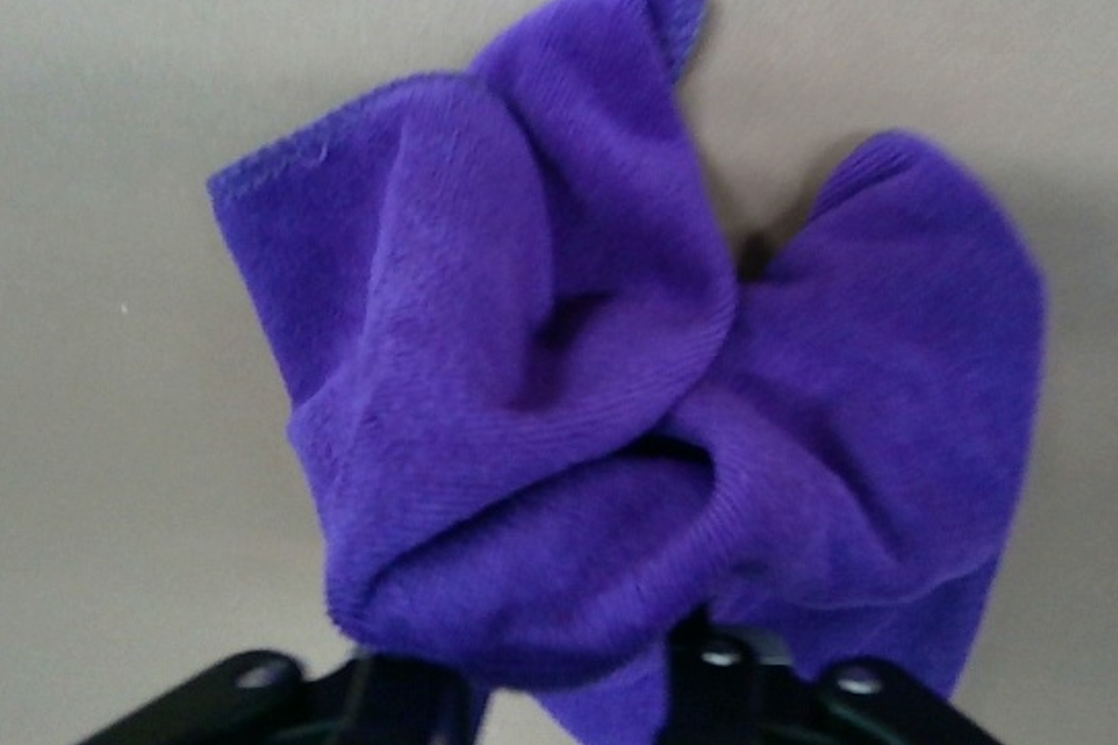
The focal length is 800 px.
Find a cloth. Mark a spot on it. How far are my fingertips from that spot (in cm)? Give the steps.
Where the fingertips would meet: pixel (586, 591), depth: about 16.4 cm
Cloth: pixel (635, 383), depth: about 13.4 cm
Forward = object depth - fingertip depth = 13.4 - 16.4 = -3.0 cm
Right of the fingertips: about 1.0 cm
Down from the fingertips: about -4.6 cm
Distance = sqrt(forward^2 + right^2 + down^2) = sqrt((-3.0)^2 + 1.0^2 + (-4.6)^2) = 5.6 cm
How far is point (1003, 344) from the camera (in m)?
0.149
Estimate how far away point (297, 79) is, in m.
0.173
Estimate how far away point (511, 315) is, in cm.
13.5
